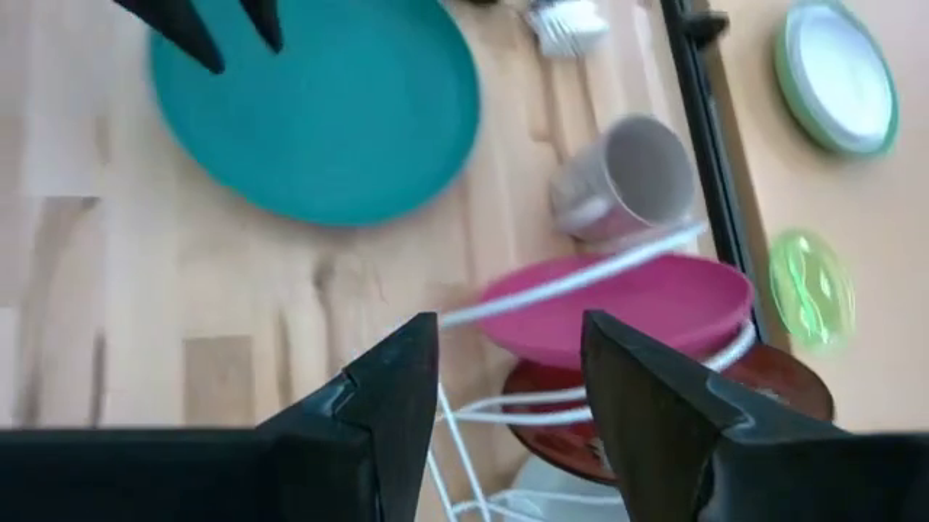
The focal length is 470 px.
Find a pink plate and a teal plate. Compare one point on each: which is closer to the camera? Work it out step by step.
Pink plate: pixel (682, 296), depth ≈ 33.6 cm
Teal plate: pixel (330, 125), depth ≈ 39.0 cm
Depths: 33.6 < 39.0
Answer: pink plate
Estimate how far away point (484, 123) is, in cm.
45.8
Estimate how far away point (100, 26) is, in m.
0.34
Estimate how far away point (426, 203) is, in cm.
41.2
